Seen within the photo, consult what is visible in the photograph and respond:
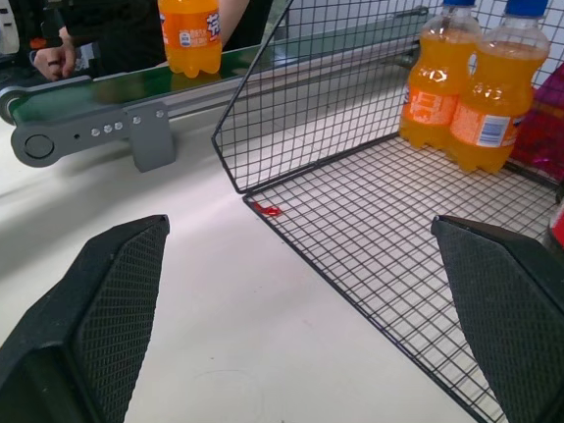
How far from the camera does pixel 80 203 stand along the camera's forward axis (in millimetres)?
356

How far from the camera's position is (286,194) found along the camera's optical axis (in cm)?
37.5

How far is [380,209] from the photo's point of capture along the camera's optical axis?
14.11 inches

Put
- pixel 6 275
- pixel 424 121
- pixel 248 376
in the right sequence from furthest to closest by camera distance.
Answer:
pixel 424 121
pixel 6 275
pixel 248 376

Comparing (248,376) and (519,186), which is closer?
(248,376)

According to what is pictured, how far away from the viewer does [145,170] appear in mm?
399

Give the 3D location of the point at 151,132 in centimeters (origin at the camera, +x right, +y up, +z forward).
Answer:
(-13.1, 7.9, 38.4)

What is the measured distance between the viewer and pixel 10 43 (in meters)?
0.282

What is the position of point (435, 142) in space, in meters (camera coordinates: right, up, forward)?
(0.167, 0.075, 0.430)

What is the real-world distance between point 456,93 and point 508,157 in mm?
97

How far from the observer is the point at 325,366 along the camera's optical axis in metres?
0.236

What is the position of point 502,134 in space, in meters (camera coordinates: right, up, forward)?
(0.206, 0.071, 0.367)

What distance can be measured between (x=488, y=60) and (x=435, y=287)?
212 mm

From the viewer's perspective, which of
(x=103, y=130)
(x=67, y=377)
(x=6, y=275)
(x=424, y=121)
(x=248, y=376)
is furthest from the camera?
(x=424, y=121)

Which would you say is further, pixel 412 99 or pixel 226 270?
pixel 412 99

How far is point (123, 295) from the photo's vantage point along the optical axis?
0.071m

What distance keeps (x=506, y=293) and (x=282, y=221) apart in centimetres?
27.2

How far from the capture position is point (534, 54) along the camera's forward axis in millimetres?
335

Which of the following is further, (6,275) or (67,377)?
(6,275)

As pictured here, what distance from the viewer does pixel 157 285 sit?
91 mm

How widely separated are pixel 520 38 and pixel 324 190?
8.32 inches

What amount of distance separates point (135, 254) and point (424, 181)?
1.193 feet

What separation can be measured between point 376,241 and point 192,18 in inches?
11.33
